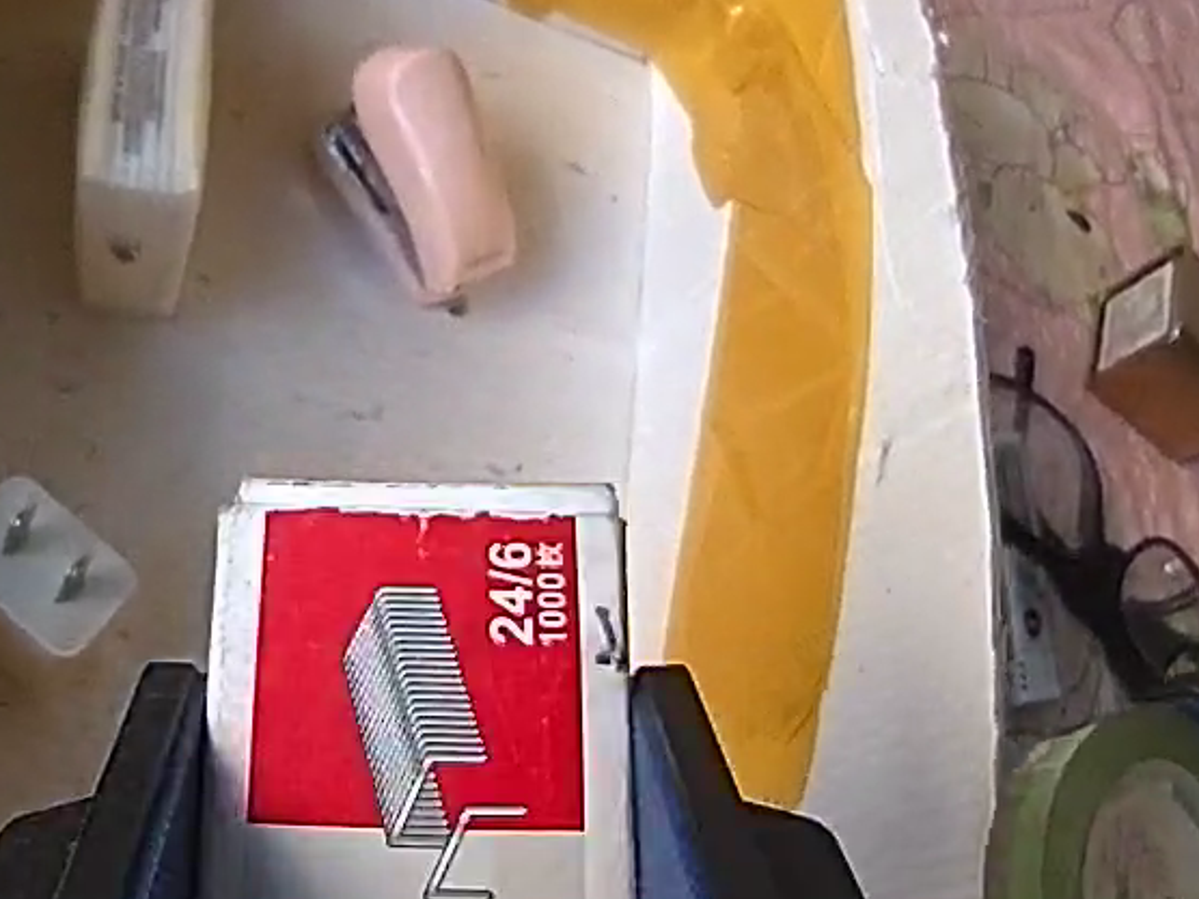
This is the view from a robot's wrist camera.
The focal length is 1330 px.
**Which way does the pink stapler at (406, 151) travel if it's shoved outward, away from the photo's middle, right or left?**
left

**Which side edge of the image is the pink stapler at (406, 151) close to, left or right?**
left

